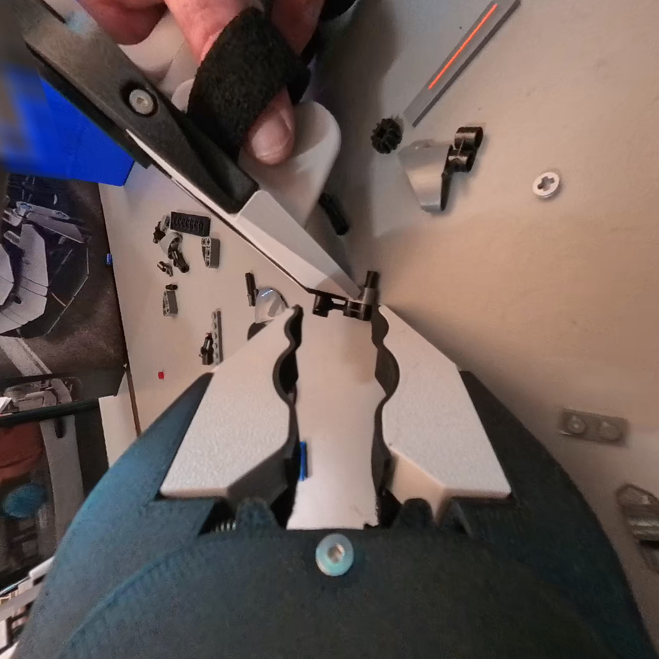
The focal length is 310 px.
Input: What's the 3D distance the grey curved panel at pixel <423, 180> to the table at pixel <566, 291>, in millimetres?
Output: roughly 68 millimetres
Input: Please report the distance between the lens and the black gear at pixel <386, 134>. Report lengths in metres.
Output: Estimated at 0.139 metres.
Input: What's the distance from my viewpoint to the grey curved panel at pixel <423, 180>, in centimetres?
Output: Around 12.6 centimetres.
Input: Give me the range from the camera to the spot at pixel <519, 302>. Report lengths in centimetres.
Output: Somewhere near 11.3 centimetres.
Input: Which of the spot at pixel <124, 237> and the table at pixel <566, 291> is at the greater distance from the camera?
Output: My answer is the spot at pixel <124, 237>.
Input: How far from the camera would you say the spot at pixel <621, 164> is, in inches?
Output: Roughly 3.7 inches.
